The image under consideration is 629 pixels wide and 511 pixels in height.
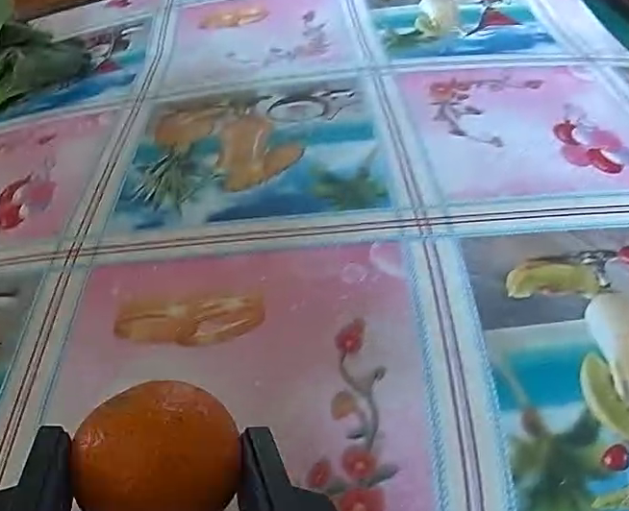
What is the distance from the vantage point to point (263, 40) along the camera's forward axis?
1.294 ft

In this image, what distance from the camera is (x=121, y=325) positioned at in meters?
0.20

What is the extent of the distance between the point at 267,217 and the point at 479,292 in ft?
0.30

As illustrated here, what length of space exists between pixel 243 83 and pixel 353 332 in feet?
0.68

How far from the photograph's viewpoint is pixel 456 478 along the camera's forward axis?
0.15m

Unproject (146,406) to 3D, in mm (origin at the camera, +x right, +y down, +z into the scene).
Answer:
(-30, 27, 101)

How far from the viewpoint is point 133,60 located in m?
0.40

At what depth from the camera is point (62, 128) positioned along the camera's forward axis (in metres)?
0.34

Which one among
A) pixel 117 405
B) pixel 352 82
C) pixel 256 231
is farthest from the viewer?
pixel 352 82

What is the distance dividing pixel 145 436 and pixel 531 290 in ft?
0.50

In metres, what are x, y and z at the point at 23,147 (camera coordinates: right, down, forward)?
(-0.173, -0.068, 0.324)

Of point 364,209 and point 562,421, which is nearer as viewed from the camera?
point 562,421

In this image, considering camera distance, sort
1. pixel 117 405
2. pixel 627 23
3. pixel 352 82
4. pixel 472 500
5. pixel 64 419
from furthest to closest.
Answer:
pixel 627 23
pixel 352 82
pixel 64 419
pixel 472 500
pixel 117 405

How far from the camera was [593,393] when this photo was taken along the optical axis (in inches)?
6.61

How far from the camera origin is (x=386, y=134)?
286mm

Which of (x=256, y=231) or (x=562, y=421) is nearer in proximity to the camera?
(x=562, y=421)

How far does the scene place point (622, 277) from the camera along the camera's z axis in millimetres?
202

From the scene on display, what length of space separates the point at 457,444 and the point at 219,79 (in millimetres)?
273

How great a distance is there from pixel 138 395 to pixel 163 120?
0.25 m

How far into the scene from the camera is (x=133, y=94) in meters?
0.36

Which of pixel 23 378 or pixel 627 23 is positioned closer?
pixel 23 378

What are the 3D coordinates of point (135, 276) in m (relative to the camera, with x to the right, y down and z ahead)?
(-0.070, 0.008, 0.224)

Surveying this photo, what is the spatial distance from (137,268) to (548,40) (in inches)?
12.20
